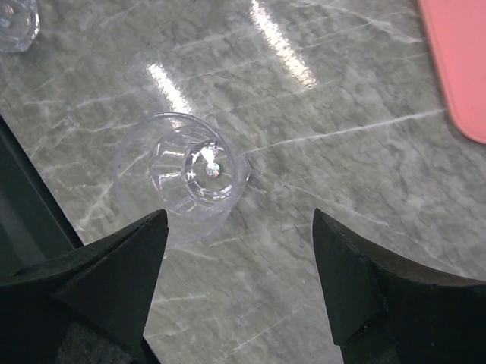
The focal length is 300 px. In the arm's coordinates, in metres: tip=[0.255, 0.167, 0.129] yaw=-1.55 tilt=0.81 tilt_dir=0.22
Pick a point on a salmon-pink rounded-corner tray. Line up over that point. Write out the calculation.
Salmon-pink rounded-corner tray: at (454, 22)
Where the gripper would land: (271, 189)
Error right in the picture ≈ 0.137 m
Error up in the picture ≈ 0.130 m
Picture right, in the arm's axes = (cos(yaw), sin(yaw)) = (cos(-1.55), sin(-1.55)) = (0.021, -1.000)
Picture up, in the arm's axes = (-sin(yaw), cos(yaw)) = (1.000, 0.021)
Move = error right × picture right + error up × picture up = 0.137 × (0.021, -1.000) + 0.130 × (1.000, 0.021) = (0.133, -0.134) m
New position = tip + move = (0.255, 0.167) + (0.133, -0.134) = (0.388, 0.033) m
Distance to move = √(0.133² + (-0.134)²) = 0.189 m
Lined up already (within 0.02 m)? 0.189 ≥ 0.02, so no
